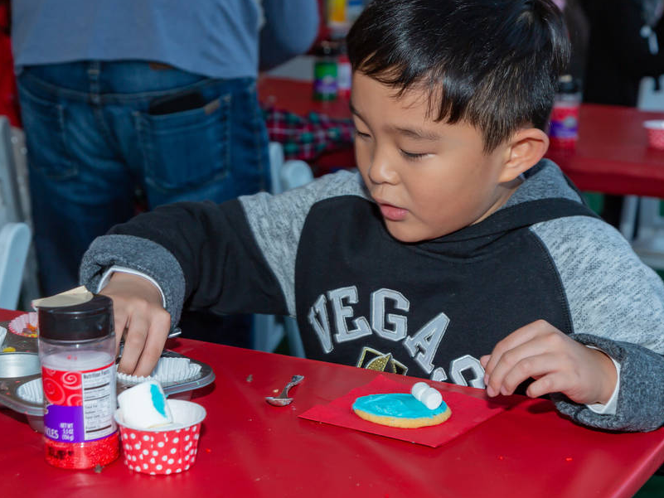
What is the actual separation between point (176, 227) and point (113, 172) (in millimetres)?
669

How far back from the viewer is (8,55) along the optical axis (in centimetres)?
268

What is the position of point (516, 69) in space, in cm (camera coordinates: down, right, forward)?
(-24, 25, 121)

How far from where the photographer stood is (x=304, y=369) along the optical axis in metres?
1.09

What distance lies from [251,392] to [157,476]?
21cm

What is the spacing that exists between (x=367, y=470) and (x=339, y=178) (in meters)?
0.73

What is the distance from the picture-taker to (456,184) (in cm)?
119

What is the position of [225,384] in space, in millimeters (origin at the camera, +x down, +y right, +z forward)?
(156, -123, 1036)

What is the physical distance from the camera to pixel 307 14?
2.21m

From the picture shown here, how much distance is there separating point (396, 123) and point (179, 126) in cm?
83

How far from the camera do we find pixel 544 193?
1.29m

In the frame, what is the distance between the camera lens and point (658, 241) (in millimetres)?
3716

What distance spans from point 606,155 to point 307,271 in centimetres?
130

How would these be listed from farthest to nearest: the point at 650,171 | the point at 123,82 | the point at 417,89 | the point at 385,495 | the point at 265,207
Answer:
the point at 650,171, the point at 123,82, the point at 265,207, the point at 417,89, the point at 385,495

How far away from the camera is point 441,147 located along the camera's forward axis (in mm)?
1171

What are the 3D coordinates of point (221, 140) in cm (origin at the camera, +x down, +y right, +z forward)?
(-23, -24, 195)

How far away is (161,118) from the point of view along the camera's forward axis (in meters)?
1.86

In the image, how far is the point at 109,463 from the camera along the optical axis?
32.9 inches

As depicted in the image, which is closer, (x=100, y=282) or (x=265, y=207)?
(x=100, y=282)

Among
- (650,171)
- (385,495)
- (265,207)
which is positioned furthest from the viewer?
(650,171)

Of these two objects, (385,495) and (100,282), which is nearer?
(385,495)

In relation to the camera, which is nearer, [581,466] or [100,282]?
[581,466]

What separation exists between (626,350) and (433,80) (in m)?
0.42
